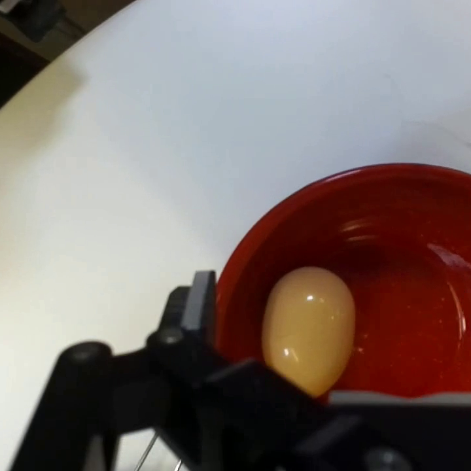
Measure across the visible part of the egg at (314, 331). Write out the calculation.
Real size ≈ 4.8 cm
Edges: (262, 326), (354, 335)
Apparent size = √((354 − 262)² + (335 − 326)²) = 92 px
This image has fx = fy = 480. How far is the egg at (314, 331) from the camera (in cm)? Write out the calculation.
Distance = focal length × real size / apparent size = 480 × 4.8 / 92 = 25.0 cm
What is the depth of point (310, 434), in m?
0.079
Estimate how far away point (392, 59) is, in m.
0.254
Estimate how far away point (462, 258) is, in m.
0.245
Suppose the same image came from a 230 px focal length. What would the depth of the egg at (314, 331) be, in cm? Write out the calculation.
Distance = focal length × real size / apparent size = 230 × 4.8 / 92 = 12.0 cm
